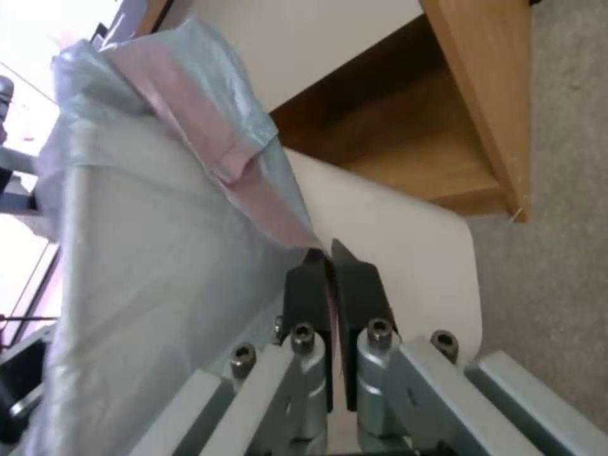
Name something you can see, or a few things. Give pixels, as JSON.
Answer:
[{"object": "pink hem", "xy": [208, 127]}, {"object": "cream trash can", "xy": [405, 241]}]

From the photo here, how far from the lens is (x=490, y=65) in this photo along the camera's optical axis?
34.9cm

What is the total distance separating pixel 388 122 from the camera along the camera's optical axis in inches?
22.21

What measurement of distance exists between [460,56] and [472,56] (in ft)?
0.10

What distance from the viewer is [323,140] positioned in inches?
27.21

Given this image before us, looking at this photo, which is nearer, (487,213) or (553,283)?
(553,283)

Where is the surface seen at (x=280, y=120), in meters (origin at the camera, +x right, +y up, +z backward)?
(-0.049, 0.167, -0.638)

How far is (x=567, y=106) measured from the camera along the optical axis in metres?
0.43

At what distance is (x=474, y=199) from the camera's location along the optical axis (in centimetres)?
42.6

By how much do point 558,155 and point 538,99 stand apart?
88mm

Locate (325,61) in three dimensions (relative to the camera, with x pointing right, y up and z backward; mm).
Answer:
(24, 143, -353)

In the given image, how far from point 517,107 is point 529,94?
8.4 centimetres

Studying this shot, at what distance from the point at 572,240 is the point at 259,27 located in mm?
418

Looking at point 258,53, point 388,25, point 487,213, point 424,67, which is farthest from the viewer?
point 424,67

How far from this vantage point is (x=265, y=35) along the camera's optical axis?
0.34 m

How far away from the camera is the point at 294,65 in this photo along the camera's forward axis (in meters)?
0.37

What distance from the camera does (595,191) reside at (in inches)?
14.72

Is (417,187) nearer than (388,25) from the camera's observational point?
No
